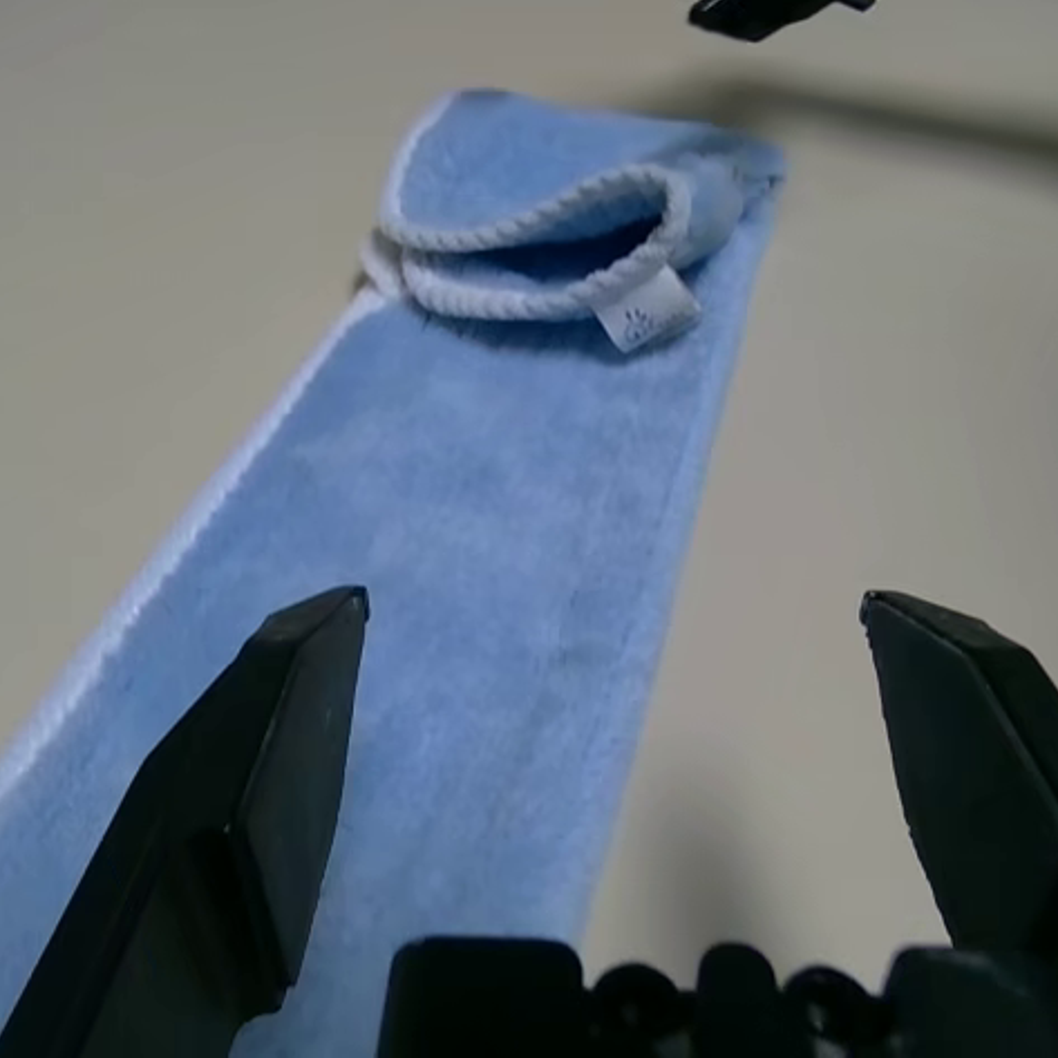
Input: With axes x right, y down, z forward, give the vector in centimetres that goes from the camera to the small tag.
Output: (3.8, -6.6, 26.6)
